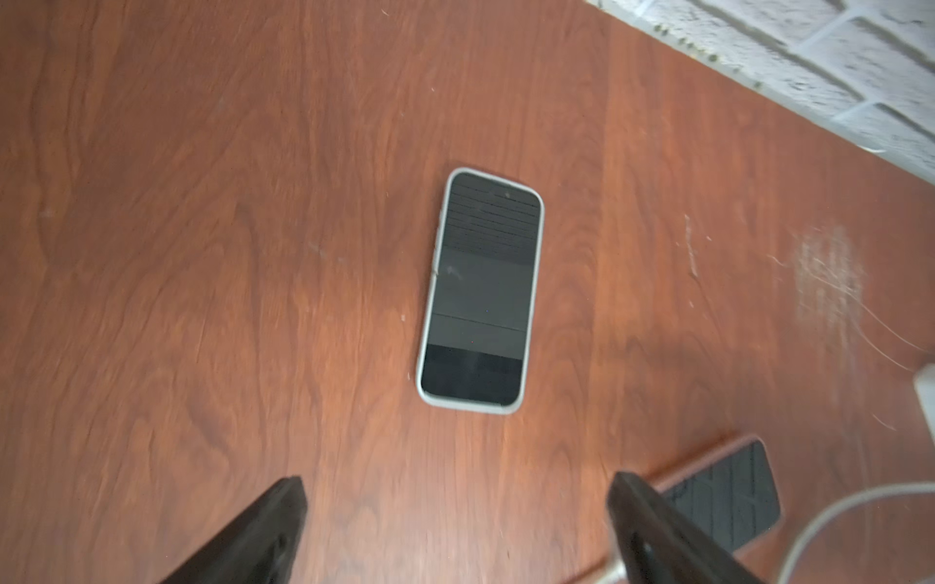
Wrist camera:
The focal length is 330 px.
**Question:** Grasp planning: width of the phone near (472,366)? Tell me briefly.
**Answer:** About 7.4 cm across.

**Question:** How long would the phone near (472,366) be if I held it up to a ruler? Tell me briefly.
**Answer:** Around 15.1 cm, longest side.

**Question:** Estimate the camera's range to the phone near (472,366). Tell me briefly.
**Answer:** 21.3 cm, roughly.

